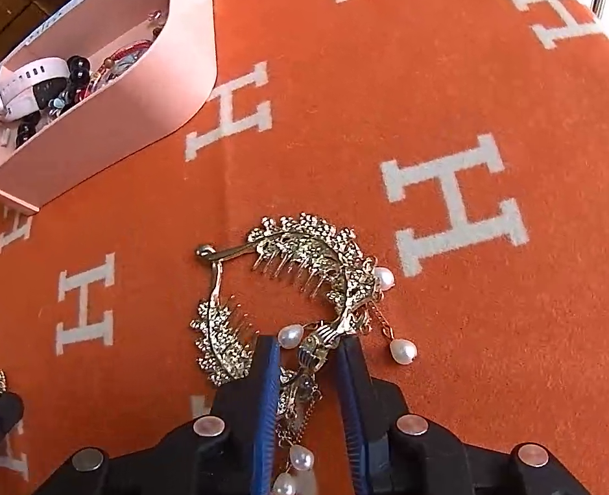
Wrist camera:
1. Point <25, 185> is how far from the camera?
[a] 0.188 m [b] 0.116 m
a
2. how far away is point <350, 411> from the camera in this shot
[a] 0.086 m [b] 0.142 m
a
3. Taking depth into account, what's the distance between point <561, 12> and point <255, 437>?
[a] 0.678 m [b] 0.119 m [c] 0.213 m [d] 0.380 m
c
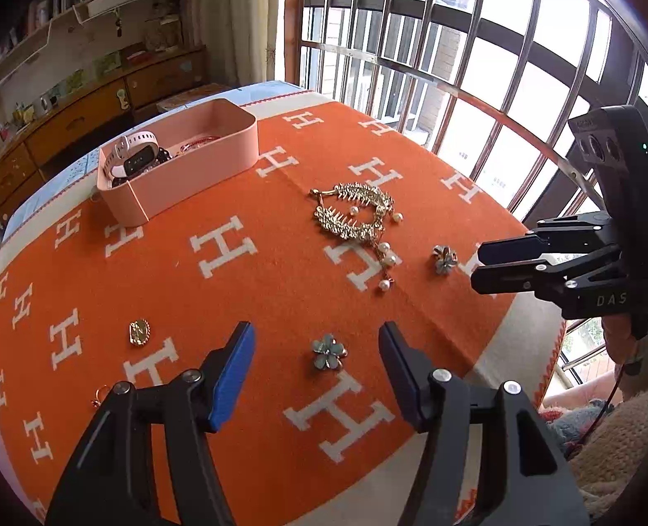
4. Point <413, 70> is how far from the camera?
[a] 0.045 m [b] 0.208 m [c] 0.097 m [d] 0.447 m
d
5. how far away is point <355, 309> from the camera in this shot
[a] 0.359 m [b] 0.037 m [c] 0.168 m [d] 0.078 m
c
6. Taking depth into account, what's the distance between point <350, 241> and point <413, 70>?
[a] 0.342 m [b] 0.217 m [c] 0.537 m [d] 0.843 m
c
